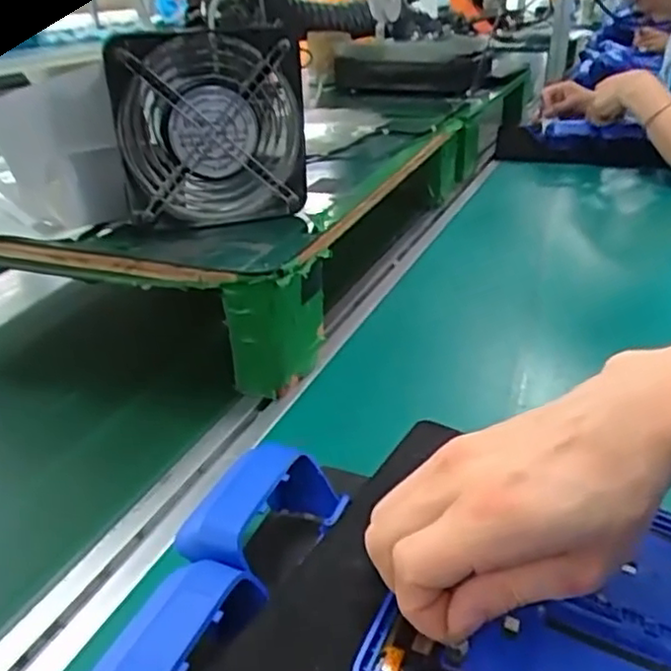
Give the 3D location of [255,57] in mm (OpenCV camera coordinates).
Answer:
(-61, -210, 506)

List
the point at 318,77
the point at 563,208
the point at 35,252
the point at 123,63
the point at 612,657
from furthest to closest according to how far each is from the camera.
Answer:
the point at 318,77 > the point at 563,208 > the point at 35,252 > the point at 123,63 > the point at 612,657

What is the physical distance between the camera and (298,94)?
546 mm

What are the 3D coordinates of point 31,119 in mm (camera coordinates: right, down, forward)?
(-229, -162, 503)

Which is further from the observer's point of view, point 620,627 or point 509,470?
point 620,627

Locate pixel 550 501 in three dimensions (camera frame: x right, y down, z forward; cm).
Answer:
(7.8, 6.1, 24.5)

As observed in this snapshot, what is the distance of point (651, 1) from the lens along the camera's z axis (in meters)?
1.06

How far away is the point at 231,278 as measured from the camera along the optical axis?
475 millimetres

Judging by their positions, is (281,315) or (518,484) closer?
(518,484)

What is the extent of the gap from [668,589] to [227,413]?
1.024ft

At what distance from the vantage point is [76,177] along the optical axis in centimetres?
54.0

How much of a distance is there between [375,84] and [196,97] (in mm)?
811

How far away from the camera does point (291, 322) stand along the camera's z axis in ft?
1.66

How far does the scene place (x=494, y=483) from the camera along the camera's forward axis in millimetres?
253

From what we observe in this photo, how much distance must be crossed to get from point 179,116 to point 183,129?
10mm

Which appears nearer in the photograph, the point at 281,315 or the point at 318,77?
the point at 281,315

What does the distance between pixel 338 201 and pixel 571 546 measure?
0.43 m

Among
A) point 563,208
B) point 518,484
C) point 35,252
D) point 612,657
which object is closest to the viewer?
point 518,484

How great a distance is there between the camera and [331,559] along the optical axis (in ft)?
1.01

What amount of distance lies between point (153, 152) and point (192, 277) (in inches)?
4.52

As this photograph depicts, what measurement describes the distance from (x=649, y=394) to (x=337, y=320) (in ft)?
1.32

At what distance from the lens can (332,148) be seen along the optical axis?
0.81 meters

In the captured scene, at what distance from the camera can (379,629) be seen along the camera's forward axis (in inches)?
10.77
